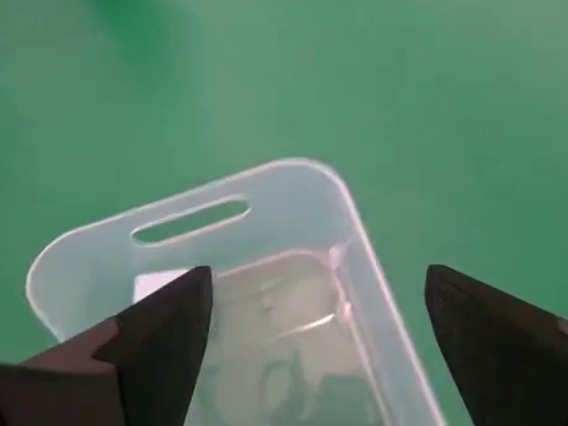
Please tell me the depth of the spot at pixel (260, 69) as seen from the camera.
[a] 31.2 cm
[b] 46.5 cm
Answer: [a] 31.2 cm
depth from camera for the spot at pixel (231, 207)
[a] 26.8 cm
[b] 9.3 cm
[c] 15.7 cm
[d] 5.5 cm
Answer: [a] 26.8 cm
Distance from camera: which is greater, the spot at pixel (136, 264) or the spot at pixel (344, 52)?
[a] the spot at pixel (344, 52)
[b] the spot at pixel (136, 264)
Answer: [a] the spot at pixel (344, 52)
